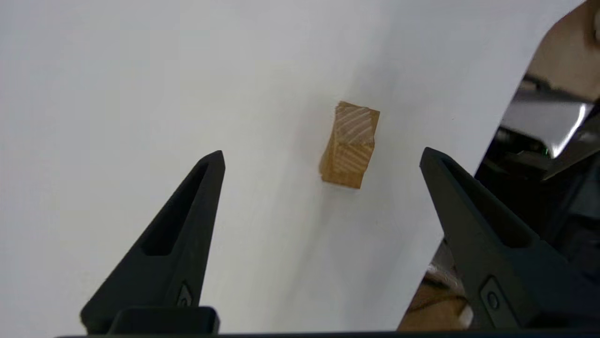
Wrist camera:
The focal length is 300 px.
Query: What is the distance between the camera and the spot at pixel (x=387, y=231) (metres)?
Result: Roughly 0.272 m from the viewpoint.
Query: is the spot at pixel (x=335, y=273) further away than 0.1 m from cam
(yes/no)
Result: Yes
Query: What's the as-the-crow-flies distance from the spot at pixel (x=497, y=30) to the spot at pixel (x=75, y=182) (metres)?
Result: About 0.377 m, straight-line.
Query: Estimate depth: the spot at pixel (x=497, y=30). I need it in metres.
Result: 0.231 m or so.
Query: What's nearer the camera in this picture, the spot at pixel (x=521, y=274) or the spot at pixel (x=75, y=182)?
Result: It's the spot at pixel (x=521, y=274).
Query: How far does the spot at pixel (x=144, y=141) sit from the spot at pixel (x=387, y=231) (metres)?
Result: Approximately 0.228 m.
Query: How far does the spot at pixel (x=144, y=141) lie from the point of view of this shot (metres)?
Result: It's about 0.260 m away.
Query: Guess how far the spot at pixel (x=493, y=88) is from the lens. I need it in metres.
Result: Approximately 0.241 m.
